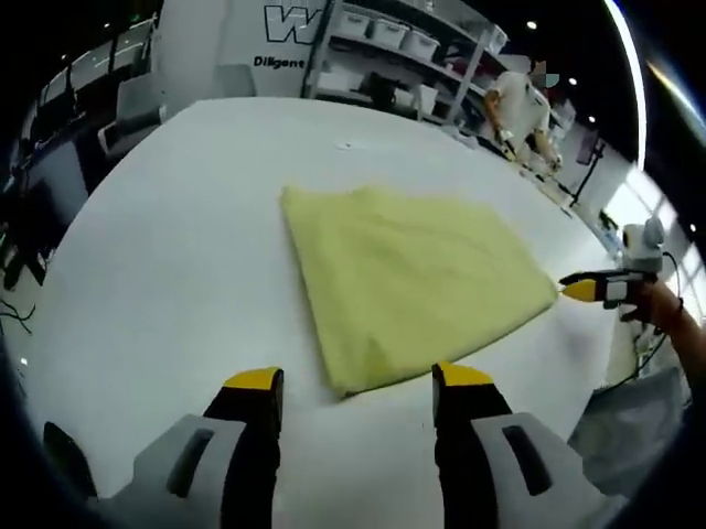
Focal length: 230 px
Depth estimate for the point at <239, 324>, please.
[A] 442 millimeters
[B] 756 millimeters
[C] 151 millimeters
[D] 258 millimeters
C

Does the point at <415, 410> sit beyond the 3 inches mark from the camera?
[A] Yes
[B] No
A

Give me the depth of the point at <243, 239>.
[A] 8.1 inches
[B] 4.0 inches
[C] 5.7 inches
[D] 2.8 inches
A

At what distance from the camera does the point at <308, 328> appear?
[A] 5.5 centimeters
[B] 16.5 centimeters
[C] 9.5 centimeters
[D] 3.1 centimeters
B

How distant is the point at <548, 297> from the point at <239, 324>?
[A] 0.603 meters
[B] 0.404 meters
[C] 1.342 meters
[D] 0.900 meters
B

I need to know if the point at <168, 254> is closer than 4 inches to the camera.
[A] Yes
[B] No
B

